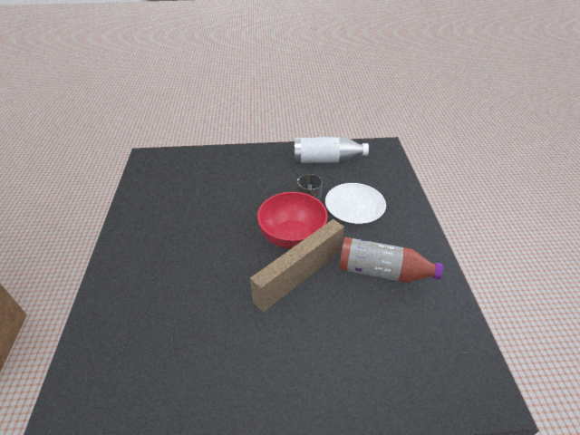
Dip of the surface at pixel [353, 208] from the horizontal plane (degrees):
0
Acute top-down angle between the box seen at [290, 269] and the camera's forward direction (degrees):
47
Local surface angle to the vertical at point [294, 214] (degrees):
47
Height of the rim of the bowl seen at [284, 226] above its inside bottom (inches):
2.2
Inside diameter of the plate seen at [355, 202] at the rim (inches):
5.3
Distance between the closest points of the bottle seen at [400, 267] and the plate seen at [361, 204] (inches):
3.1
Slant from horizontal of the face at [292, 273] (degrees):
90
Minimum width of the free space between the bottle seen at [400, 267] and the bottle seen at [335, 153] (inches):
11.4
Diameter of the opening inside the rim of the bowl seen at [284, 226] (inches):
5.5
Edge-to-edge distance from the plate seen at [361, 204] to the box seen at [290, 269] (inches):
2.6
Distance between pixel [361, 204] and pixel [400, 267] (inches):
9.3
